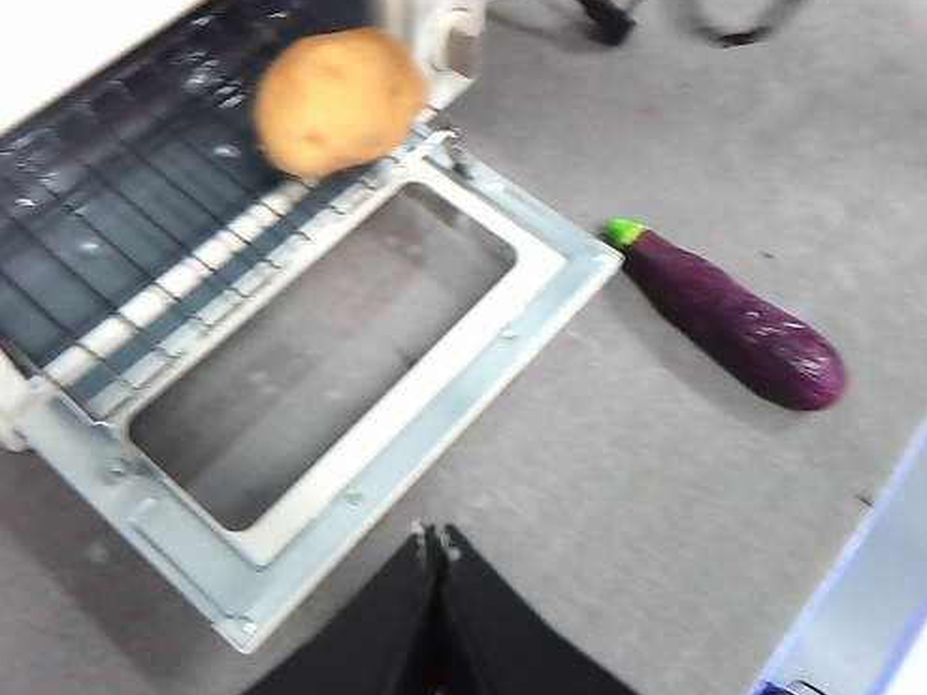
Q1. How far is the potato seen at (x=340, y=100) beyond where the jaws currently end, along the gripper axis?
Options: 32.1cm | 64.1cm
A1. 32.1cm

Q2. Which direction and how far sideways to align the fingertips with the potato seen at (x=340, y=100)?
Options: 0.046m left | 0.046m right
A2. 0.046m left

